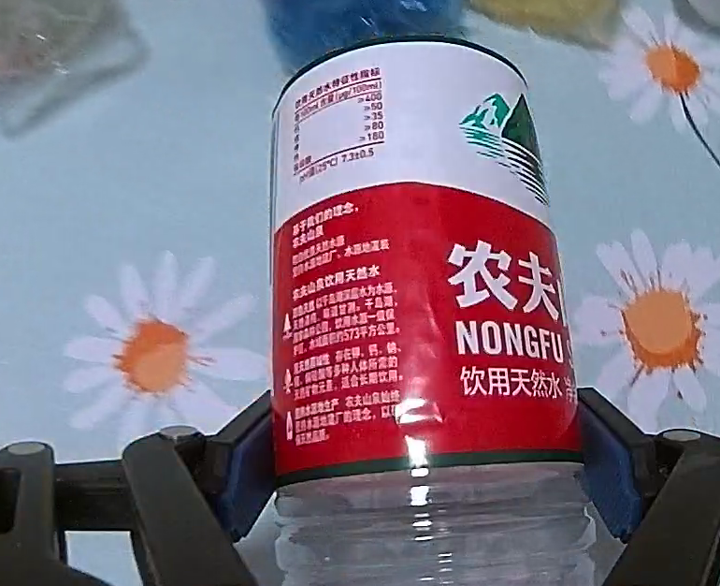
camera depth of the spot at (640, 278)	0.201 meters.
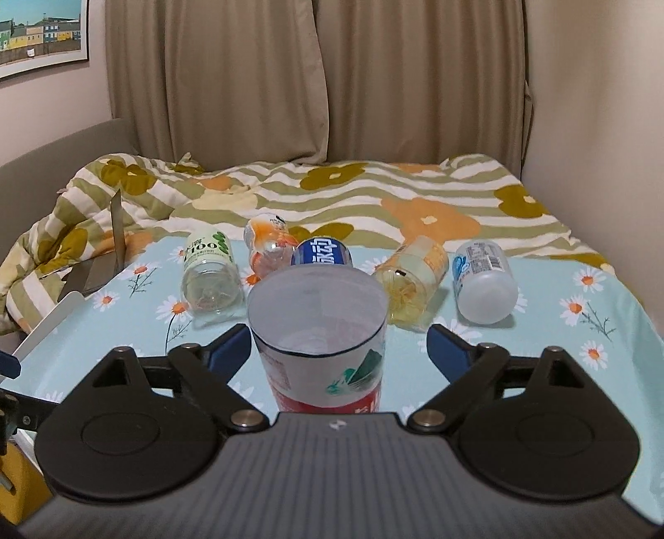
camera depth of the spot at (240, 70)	1.239 meters.
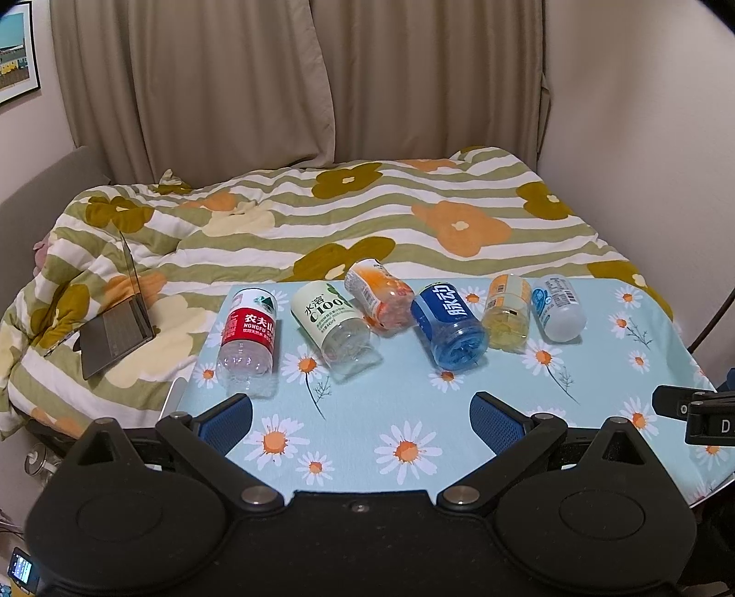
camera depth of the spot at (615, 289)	0.454 meters.
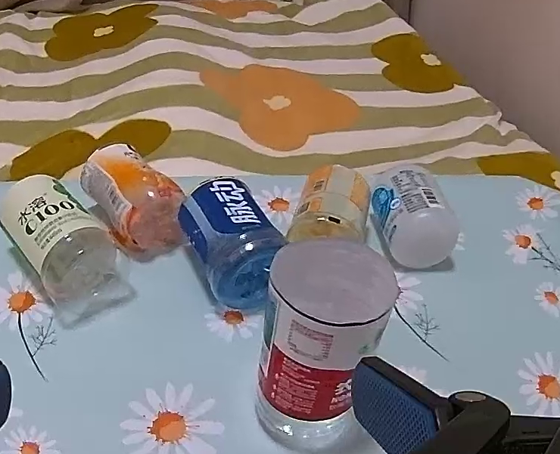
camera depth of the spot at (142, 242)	0.427 meters.
